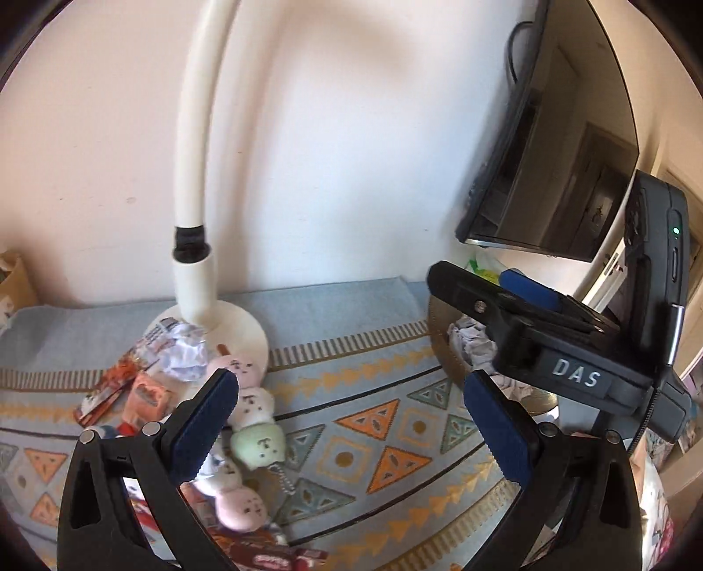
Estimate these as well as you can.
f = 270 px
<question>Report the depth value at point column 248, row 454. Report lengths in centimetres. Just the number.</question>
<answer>18.5</answer>
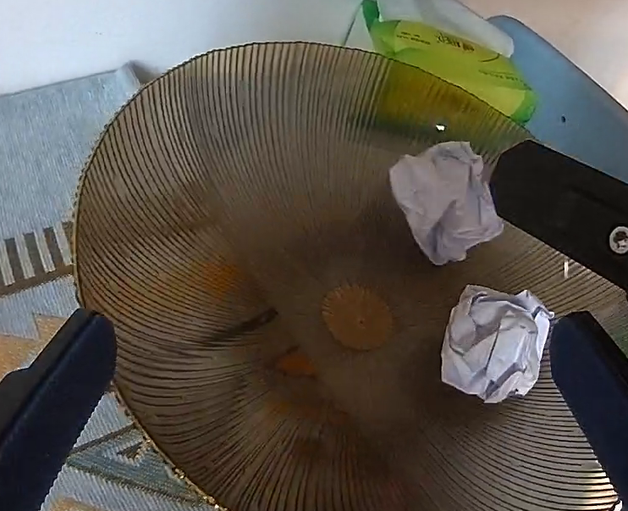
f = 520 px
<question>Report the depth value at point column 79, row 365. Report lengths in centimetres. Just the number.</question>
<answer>9.1</answer>
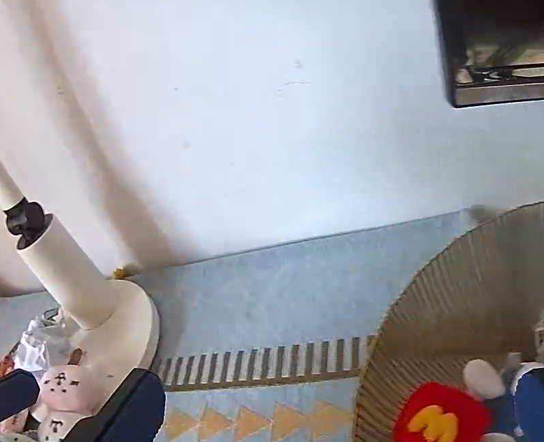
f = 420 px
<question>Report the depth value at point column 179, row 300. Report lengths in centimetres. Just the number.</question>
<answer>35.2</answer>
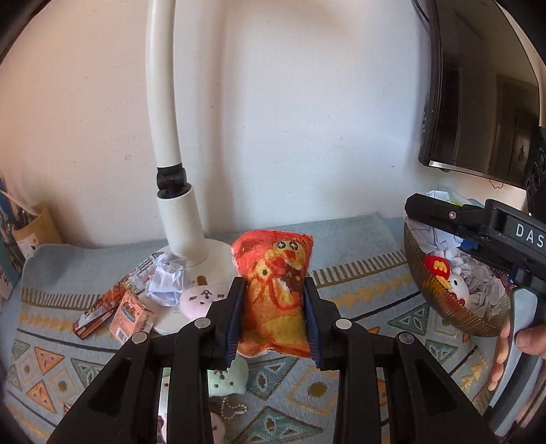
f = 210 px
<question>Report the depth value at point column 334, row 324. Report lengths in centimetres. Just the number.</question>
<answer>7.3</answer>
